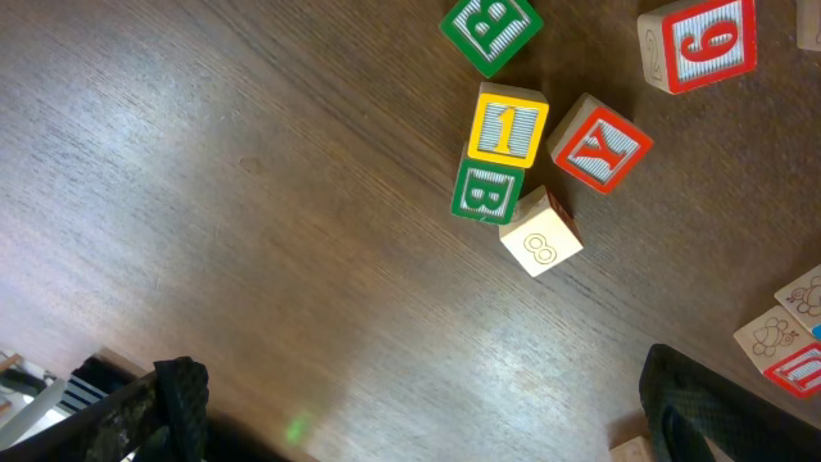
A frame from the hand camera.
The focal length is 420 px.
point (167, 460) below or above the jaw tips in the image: below
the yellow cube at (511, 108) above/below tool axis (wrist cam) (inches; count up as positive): 1.6
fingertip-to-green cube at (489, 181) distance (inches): 4.8
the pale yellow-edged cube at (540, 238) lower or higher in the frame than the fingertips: higher
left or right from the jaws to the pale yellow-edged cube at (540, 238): right
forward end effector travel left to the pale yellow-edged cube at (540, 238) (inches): 4.5
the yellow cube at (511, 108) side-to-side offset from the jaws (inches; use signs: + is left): -1.7
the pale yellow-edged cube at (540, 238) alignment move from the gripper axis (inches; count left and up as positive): (-2.6, -0.9)
